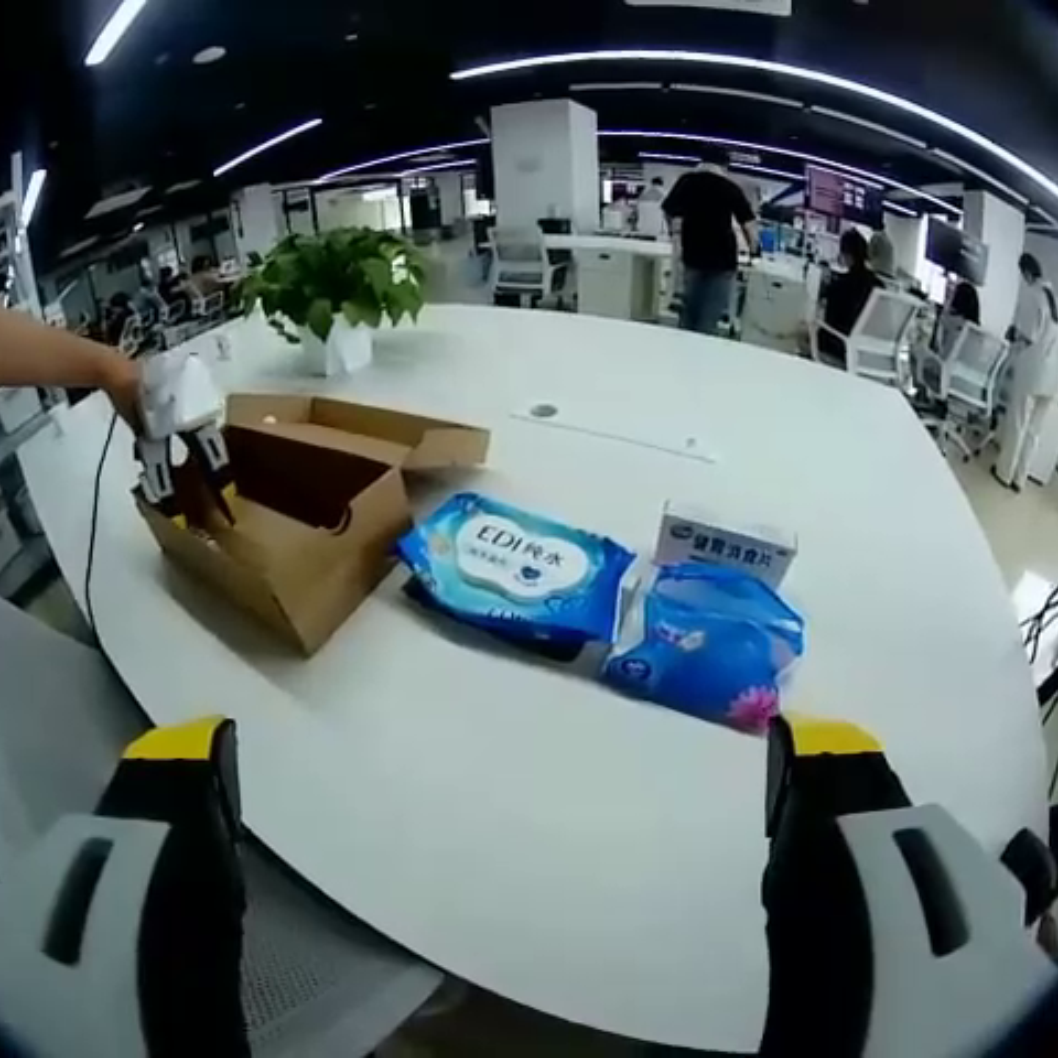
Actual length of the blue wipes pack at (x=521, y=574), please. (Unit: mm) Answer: Approximately 172 millimetres
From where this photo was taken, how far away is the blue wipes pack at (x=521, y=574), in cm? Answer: Approximately 35.0 centimetres
